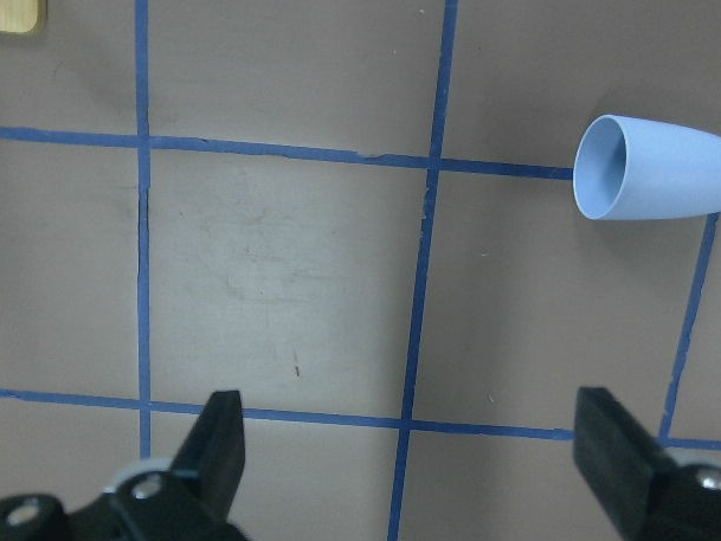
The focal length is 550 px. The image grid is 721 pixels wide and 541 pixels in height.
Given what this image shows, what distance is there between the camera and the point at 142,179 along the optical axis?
459mm

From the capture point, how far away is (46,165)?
45.7 cm

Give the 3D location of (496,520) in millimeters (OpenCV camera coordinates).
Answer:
(131, 240, 531)

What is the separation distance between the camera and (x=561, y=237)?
46.5 centimetres

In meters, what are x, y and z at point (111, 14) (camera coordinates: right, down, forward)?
(-0.193, -0.198, 0.429)

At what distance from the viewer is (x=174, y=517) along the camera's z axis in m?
0.091

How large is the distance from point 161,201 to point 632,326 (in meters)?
0.419

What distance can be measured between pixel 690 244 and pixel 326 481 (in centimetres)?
38.7

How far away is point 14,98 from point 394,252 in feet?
1.086

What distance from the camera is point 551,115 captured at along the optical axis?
1.451 feet

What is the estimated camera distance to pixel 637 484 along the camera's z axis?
110mm

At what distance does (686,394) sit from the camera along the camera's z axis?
0.497m

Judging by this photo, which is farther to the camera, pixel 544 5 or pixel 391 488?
pixel 391 488

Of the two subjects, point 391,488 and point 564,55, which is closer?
point 564,55

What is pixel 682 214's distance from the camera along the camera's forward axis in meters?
0.407

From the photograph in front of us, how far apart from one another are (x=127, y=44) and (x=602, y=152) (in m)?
0.385

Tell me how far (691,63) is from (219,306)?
43.4cm

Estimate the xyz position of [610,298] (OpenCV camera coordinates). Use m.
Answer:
(0.216, 0.025, 0.477)

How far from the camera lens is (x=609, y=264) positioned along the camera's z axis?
0.470 metres

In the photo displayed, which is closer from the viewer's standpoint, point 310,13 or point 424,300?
point 310,13

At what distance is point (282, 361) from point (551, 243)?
10.04 inches
